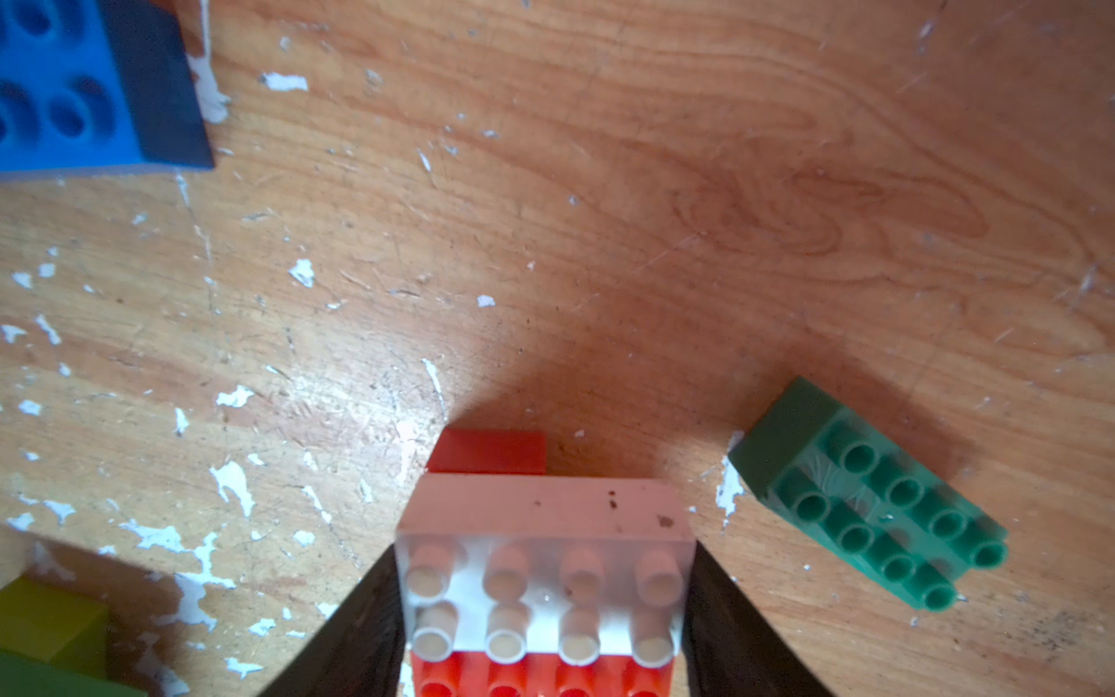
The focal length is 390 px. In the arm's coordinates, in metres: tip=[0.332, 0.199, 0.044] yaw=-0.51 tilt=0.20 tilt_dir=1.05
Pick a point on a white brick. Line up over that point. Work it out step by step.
White brick: pixel (543, 514)
Spot straight below the gripper: (549, 563)
Gap right in the picture ≈ -0.002 m
Gap up in the picture ≈ 0.017 m
Picture right, in the arm's axes = (cos(yaw), sin(yaw)) = (cos(-0.51), sin(-0.51)) = (0.873, -0.488)
Picture up, in the arm's axes = (-sin(yaw), cos(yaw)) = (0.488, 0.873)
Move = gap right · picture right + gap up · picture up = -0.002 · (0.873, -0.488) + 0.017 · (0.488, 0.873) = (0.007, 0.016) m
New position = tip + move = (0.332, 0.199) + (0.007, 0.016) = (0.339, 0.215) m
Distance to move = √(0.007² + 0.016²) = 0.017 m
Lined up before the move (within 0.02 m)? 0.017 < 0.02, so yes
